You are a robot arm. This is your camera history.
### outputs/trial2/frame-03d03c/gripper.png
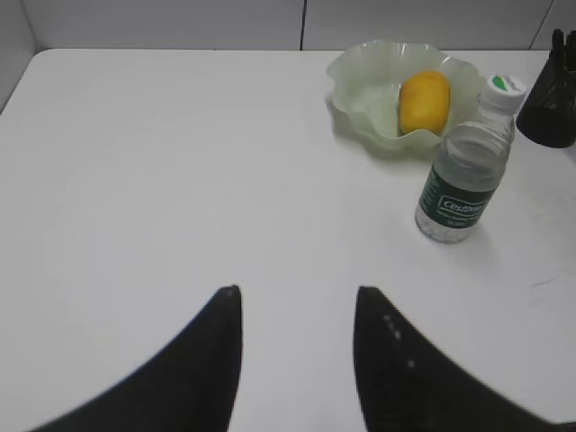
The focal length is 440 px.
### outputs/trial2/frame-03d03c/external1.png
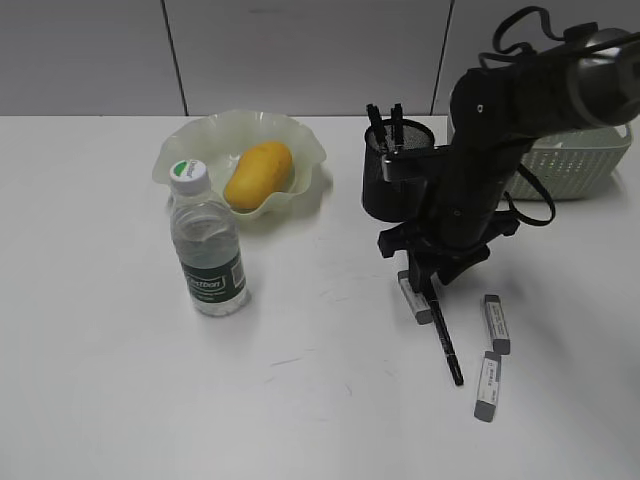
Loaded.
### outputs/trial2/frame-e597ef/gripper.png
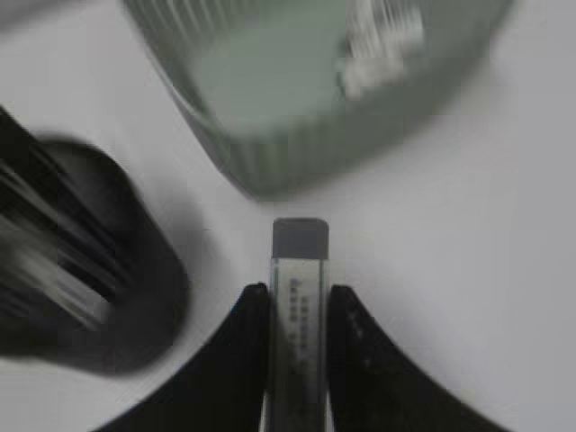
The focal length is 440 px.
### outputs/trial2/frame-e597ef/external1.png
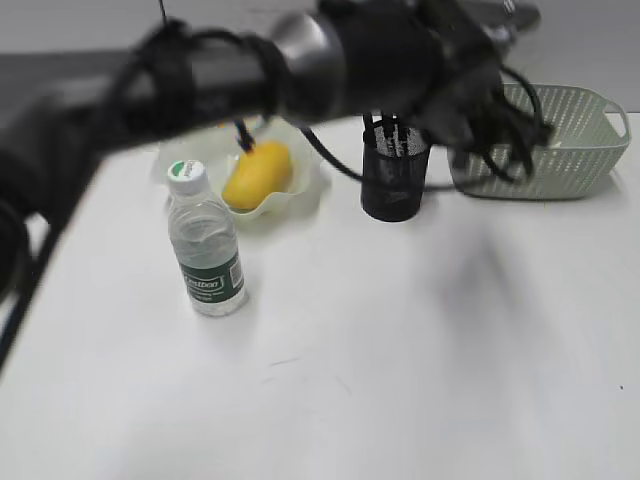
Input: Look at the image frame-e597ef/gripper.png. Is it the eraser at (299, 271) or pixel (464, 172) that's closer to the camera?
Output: the eraser at (299, 271)
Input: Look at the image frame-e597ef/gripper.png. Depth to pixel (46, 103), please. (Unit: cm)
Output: about 30.0 cm
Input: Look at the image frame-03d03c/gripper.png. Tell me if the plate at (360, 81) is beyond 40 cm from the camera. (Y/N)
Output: Y
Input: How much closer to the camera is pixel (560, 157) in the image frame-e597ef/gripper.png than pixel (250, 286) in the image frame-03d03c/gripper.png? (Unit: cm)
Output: 10.1 cm
